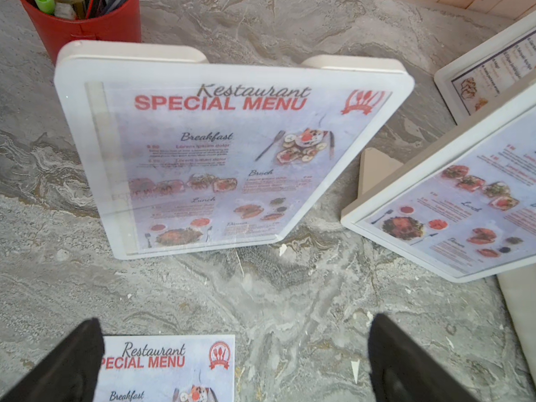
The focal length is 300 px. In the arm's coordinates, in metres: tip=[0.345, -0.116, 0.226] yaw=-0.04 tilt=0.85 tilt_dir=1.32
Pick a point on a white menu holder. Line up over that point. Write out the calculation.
White menu holder: pixel (213, 149)
Going straight down, the gripper lands at: (182, 294)
Error right in the picture ≈ 0.000 m
Error up in the picture ≈ 0.076 m
Picture right, in the arm's axes = (cos(yaw), sin(yaw)) = (cos(-0.04), sin(-0.04)) = (0.999, -0.040)
Picture up, in the arm's axes = (-sin(yaw), cos(yaw)) = (0.040, 0.999)
Move = error right × picture right + error up × picture up = 0.000 × (0.999, -0.040) + 0.076 × (0.040, 0.999) = (0.003, 0.076) m
New position = tip + move = (0.345, -0.116) + (0.003, 0.076) = (0.348, -0.040) m
Distance to move = √(0.003² + 0.076²) = 0.076 m
Lined up already (within 0.02 m)? 0.076 ≥ 0.02, so no
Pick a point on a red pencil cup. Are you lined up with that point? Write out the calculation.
Red pencil cup: pixel (117, 28)
Going straight down, the gripper lands at: (182, 294)
Error right in the picture ≈ -0.071 m
Error up in the picture ≈ 0.192 m
Picture right, in the arm's axes = (cos(yaw), sin(yaw)) = (cos(-0.04), sin(-0.04)) = (0.999, -0.040)
Picture up, in the arm's axes = (-sin(yaw), cos(yaw)) = (0.040, 0.999)
Move = error right × picture right + error up × picture up = -0.071 × (0.999, -0.040) + 0.192 × (0.040, 0.999) = (-0.063, 0.195) m
New position = tip + move = (0.345, -0.116) + (-0.063, 0.195) = (0.282, 0.079) m
Distance to move = √((-0.063)² + 0.195²) = 0.205 m
Lined up (within 0.02 m)? 0.205 ≥ 0.02, so no
